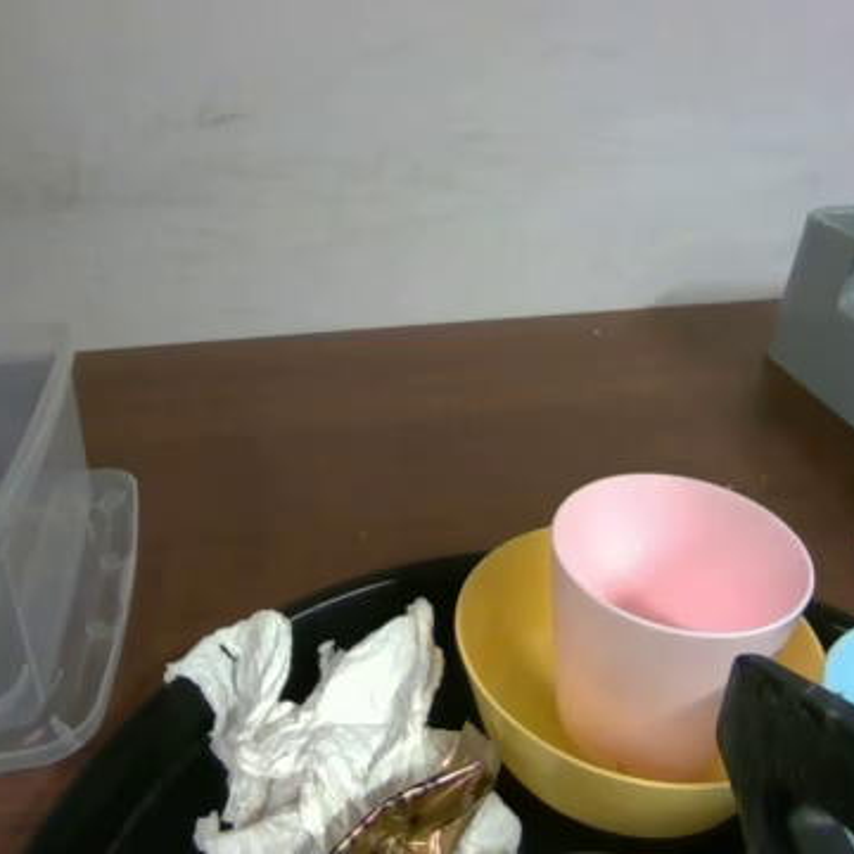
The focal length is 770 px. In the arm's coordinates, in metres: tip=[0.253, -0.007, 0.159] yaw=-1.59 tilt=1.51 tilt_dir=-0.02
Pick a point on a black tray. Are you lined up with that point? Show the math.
Black tray: at (148, 786)
Where the gripper would land if lowered vertically: below the image
Offset right in the image ≈ -0.079 m
Offset up in the image ≈ 0.106 m
Image right, in the arm's axes = (cos(yaw), sin(yaw)) = (cos(-1.59), sin(-1.59)) = (-0.019, -1.000)
Image up, in the arm's axes = (-sin(yaw), cos(yaw)) = (1.000, -0.019)
Move = offset right × image right + offset up × image up = -0.079 × (-0.019, -1.000) + 0.106 × (1.000, -0.019) = (0.108, 0.077) m
Goal = tip + move = (0.253, -0.007) + (0.108, 0.077) = (0.361, 0.070) m
Distance to move = √(0.108² + 0.077²) = 0.133 m
Lined up (within 0.02 m)? 0.133 ≥ 0.02, so no
